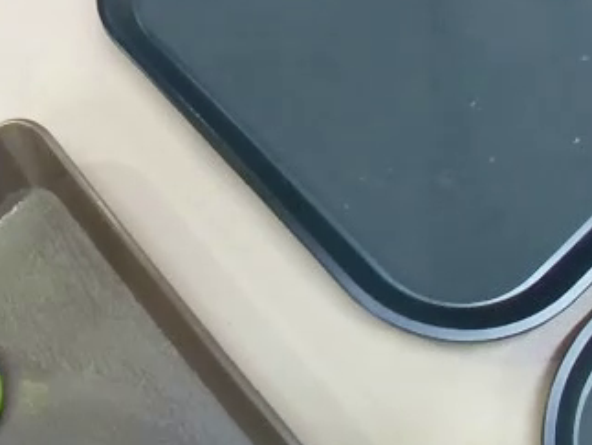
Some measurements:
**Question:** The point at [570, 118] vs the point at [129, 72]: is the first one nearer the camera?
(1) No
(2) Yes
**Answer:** 2

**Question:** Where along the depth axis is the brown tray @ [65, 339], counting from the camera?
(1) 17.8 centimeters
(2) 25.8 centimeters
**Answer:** 2

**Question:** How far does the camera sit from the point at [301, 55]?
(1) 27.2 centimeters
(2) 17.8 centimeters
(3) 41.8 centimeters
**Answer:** 1

